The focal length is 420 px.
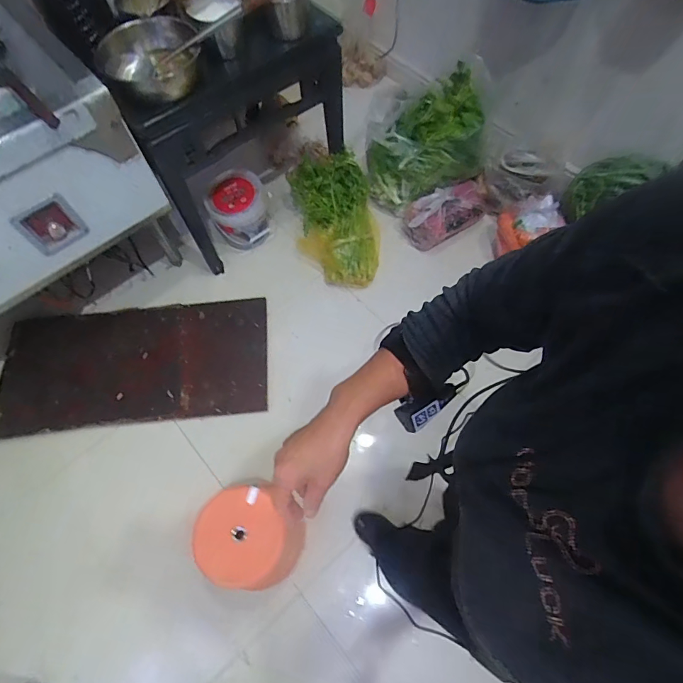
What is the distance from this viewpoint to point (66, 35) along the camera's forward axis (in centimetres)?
110.0

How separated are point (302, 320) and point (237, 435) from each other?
0.509 m

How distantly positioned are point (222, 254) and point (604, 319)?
172.8 cm

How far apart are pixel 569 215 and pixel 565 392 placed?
4.765ft

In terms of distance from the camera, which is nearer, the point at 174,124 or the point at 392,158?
the point at 174,124

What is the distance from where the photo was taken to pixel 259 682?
1.203 metres

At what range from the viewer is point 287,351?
64.04 inches

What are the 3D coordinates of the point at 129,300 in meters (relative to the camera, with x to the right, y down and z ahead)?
(-0.873, -0.171, 1.720)

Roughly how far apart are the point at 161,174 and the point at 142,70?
28.5 centimetres

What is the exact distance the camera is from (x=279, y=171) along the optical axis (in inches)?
80.77

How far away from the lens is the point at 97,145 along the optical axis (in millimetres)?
1104

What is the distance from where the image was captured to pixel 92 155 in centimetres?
112.4

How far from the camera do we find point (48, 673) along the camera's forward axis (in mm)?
1208

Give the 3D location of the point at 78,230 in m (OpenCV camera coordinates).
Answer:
(-0.774, -0.327, 1.232)

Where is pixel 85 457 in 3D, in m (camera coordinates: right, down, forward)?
(-0.989, 0.447, 1.613)

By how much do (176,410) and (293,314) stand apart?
570 millimetres

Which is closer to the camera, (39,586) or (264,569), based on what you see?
(264,569)

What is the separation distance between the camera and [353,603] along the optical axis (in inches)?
49.96

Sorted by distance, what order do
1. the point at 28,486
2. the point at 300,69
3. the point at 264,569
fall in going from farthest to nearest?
1. the point at 28,486
2. the point at 300,69
3. the point at 264,569

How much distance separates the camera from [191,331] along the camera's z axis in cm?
163.8

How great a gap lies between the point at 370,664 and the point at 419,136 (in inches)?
70.29

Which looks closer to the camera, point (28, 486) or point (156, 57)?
point (156, 57)

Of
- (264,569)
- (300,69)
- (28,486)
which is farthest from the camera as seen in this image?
(28,486)
